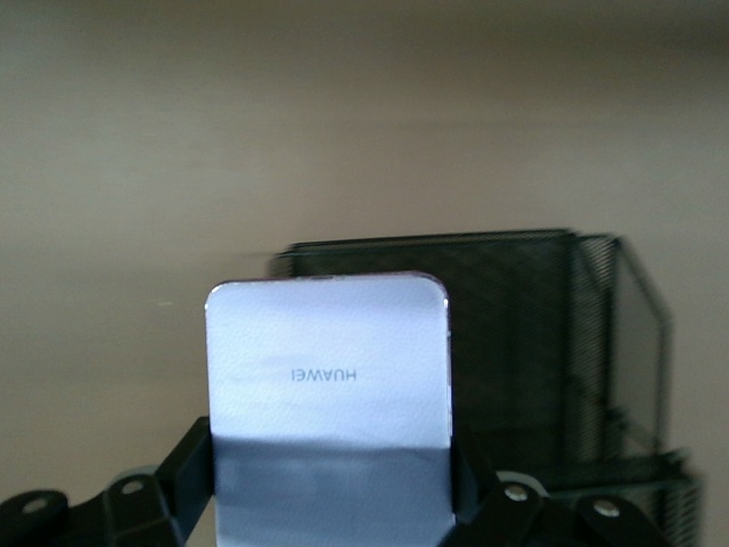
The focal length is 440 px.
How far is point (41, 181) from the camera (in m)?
0.351
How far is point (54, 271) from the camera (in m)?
0.362
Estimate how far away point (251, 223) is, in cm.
36.5
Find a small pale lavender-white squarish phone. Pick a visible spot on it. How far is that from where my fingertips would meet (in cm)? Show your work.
Where the fingertips would meet: pixel (338, 435), depth ≈ 16.4 cm
Small pale lavender-white squarish phone: pixel (330, 367), depth ≈ 14.2 cm
Forward = object depth − fingertip depth = 14.2 − 16.4 = -2.2 cm
Right of the fingertips ≈ -0.1 cm
Down from the fingertips ≈ -3.0 cm
Total distance = √(forward² + right² + down²) = √((-2.2)² + (-0.1)² + (-3.0)²) = 3.7 cm
